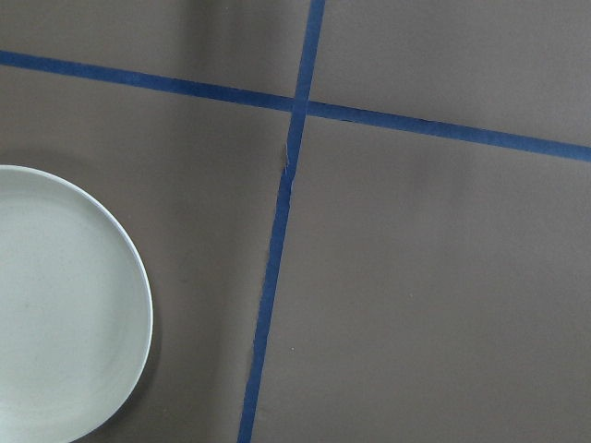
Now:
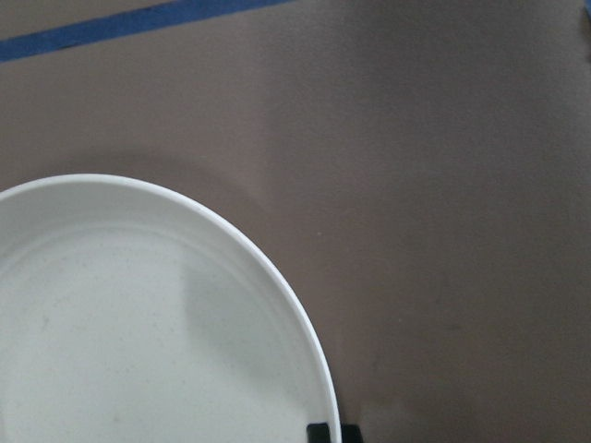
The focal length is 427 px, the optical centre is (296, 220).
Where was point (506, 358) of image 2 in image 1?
[207, 302]
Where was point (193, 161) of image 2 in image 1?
[69, 156]
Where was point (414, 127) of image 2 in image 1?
[192, 176]
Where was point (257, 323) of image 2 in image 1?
[82, 255]
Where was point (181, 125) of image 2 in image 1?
[67, 134]
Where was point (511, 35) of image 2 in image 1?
[250, 145]
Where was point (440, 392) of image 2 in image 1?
[171, 312]
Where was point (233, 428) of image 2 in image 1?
[55, 307]
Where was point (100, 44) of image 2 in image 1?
[29, 70]
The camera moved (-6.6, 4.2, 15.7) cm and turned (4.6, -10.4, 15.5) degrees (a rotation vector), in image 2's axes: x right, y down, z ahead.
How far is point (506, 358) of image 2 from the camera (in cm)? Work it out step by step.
Match in image 1: (207, 302)
Lens distortion: small
With the camera's turn undone = (207, 302) rotated by (-4.6, 10.4, -15.5) degrees = (314, 347)
Shift in x = 314 - 506 = -192 px
Pixels from centre = 314 - 296 = 18 px
Depth = (focal length × move right - pixels from centre × move ahead) / shift = (427 × (-6.6) - 18 × 15.7) / (-192) = (-2818.2 - 282.6) / (-192) = -3100.8 / (-192) = 16.2 cm
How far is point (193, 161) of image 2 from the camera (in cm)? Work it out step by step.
Match in image 1: (69, 156)
Lens distortion: small
With the camera's turn undone = (69, 156) rotated by (-4.6, 10.4, -15.5) degrees = (157, 242)
Shift in y = 242 - 161 = 81 px
Pixels from centre = 242 - 220 = 22 px
Depth = (focal length × move down - pixels from centre × move ahead) / shift = (427 × 4.2 - 22 × 15.7) / 81 = (1793.4 - 345.4) / 81 = 1448 / 81 = 17.9 cm
